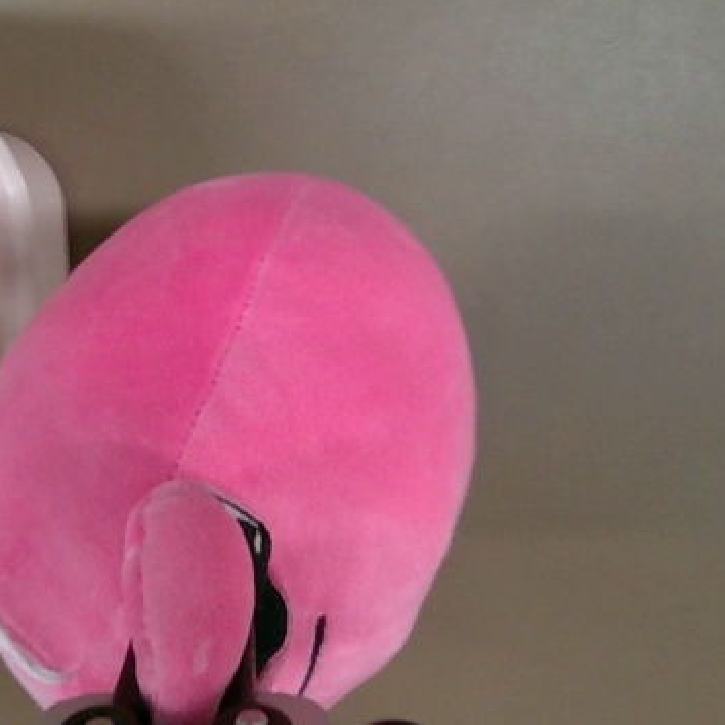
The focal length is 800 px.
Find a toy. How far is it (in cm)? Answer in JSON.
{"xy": [216, 453], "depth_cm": 17.8}
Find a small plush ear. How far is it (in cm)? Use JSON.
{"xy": [189, 580], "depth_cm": 13.7}
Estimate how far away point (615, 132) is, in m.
0.448
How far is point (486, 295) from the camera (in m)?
0.481
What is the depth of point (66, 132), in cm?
48.0
